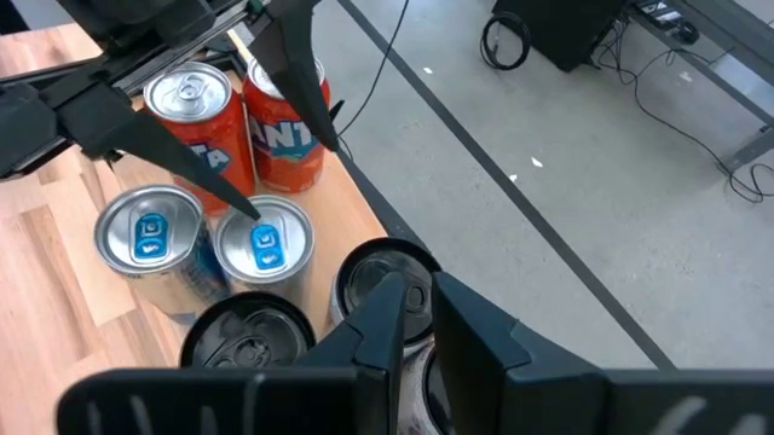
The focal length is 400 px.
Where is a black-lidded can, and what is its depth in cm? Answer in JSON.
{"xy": [254, 332], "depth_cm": 16.6}
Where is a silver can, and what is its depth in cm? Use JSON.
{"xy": [151, 236], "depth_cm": 19.7}
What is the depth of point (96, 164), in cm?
51.0
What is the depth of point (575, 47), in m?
2.120
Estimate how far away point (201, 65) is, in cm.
27.2
